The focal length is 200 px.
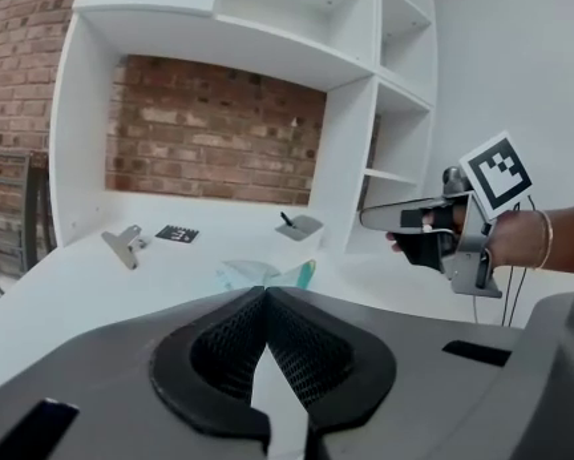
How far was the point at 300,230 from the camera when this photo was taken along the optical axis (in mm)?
550

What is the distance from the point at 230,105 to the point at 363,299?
68.2cm

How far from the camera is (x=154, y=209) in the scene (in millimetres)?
542

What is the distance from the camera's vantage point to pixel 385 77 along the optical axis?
41.3cm

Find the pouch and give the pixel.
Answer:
[265, 273]

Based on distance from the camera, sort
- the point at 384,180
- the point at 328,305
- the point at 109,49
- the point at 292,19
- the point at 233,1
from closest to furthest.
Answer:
the point at 328,305
the point at 109,49
the point at 233,1
the point at 292,19
the point at 384,180

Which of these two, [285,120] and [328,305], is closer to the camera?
[328,305]

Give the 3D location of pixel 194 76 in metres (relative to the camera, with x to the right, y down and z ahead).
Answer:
(-0.295, -0.493, 0.486)

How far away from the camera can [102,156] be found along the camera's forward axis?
1.375ft

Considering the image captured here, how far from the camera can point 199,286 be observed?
36.0 centimetres

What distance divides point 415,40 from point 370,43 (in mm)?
356

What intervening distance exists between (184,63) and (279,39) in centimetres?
38.3

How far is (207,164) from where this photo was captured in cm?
62.9

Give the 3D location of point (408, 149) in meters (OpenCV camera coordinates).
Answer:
(0.438, -0.264, 0.627)

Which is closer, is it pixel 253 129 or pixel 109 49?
pixel 109 49

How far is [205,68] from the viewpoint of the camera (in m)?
0.487

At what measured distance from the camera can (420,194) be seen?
62.8 centimetres

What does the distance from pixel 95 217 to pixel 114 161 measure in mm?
209
